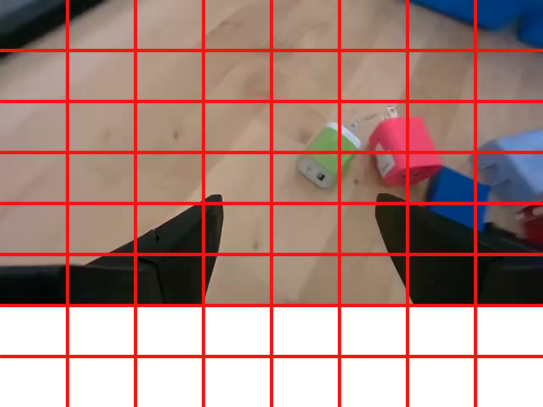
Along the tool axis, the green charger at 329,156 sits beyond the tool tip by 6.8 centimetres.
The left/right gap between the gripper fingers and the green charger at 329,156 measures 2.5 centimetres to the right.
